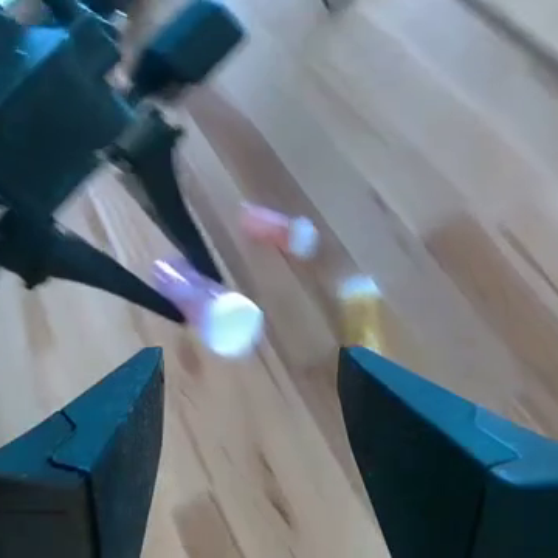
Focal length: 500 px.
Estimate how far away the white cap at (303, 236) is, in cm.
41.5
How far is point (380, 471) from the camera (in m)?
0.09
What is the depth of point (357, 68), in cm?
42.7
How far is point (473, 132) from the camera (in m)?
0.37
